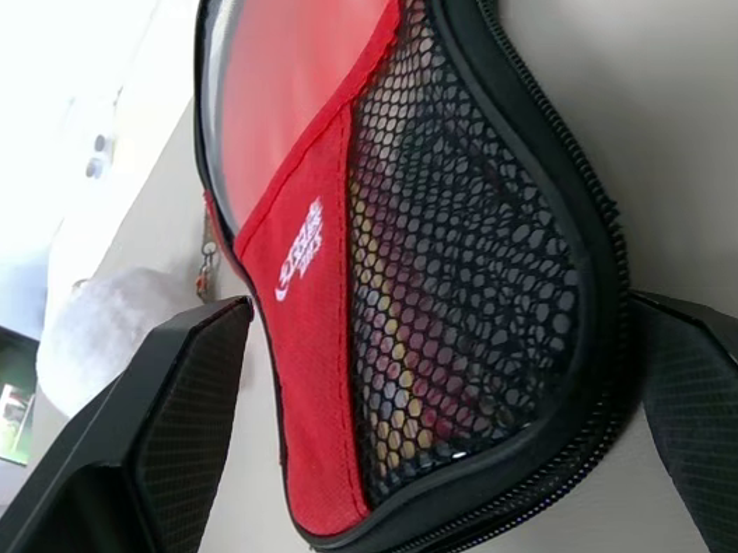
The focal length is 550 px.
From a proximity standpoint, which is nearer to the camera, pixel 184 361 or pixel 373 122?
pixel 184 361

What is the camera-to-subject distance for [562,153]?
0.310 ft

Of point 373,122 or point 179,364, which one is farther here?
point 373,122

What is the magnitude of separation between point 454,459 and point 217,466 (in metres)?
0.04

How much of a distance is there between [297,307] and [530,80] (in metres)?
0.08

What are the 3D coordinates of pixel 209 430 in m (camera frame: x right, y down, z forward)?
(-0.023, 0.023, 0.081)

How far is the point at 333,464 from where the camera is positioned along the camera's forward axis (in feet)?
0.40

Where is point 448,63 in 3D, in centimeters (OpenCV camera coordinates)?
(1.7, -4.5, 11.6)

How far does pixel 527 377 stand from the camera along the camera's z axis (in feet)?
0.28

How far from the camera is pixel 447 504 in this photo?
0.290ft

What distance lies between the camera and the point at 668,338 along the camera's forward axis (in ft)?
0.26

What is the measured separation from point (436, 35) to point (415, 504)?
0.10 m

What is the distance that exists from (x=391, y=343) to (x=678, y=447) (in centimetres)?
5.4

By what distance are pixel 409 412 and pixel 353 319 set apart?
0.091 ft

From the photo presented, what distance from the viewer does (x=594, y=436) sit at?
8.5 centimetres

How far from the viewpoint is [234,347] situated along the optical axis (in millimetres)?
94

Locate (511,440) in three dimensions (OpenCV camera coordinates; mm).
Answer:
(21, 24, 82)

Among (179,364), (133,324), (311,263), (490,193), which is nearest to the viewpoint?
(179,364)

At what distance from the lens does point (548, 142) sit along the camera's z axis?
96 millimetres

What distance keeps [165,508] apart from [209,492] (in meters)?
0.01

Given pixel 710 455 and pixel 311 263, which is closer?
pixel 710 455

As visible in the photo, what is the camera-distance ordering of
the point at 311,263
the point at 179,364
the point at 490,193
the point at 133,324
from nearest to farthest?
the point at 179,364
the point at 490,193
the point at 311,263
the point at 133,324

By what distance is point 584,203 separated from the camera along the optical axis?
0.292ft
